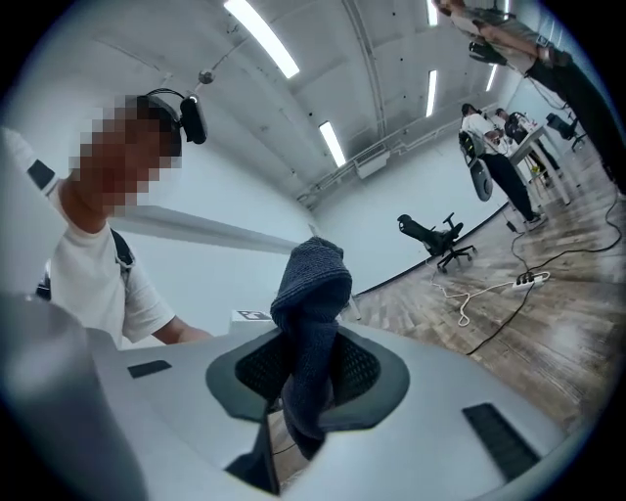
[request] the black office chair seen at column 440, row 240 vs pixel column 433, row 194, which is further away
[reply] Pixel column 433, row 194.
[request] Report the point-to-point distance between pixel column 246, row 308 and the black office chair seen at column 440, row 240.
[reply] Around 2.51 metres.
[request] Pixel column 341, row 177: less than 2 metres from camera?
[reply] No.
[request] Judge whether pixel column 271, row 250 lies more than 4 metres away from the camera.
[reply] No.
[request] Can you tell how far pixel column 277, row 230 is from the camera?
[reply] Around 2.21 metres.
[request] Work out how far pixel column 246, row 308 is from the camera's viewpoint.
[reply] Around 1.22 metres.
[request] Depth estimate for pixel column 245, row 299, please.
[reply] Around 1.26 metres.
